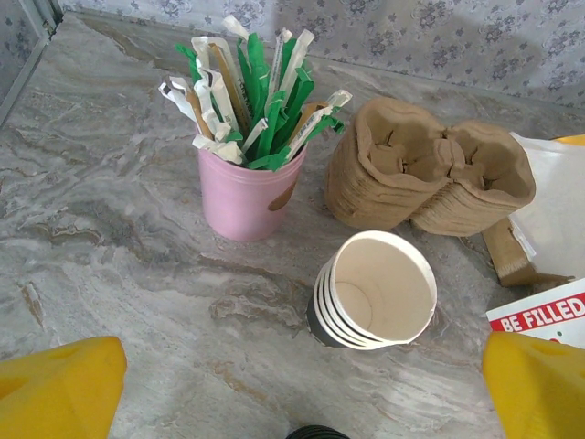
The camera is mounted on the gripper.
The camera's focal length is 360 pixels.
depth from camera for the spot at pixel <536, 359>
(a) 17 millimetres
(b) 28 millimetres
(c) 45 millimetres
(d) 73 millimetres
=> (d)
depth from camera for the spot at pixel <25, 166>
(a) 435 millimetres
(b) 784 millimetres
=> (a)
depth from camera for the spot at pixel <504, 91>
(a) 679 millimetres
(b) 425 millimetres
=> (a)
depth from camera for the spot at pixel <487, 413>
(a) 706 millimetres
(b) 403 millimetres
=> (b)
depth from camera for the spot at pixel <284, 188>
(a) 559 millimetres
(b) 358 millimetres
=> (b)
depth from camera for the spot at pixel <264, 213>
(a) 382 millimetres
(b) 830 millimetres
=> (a)
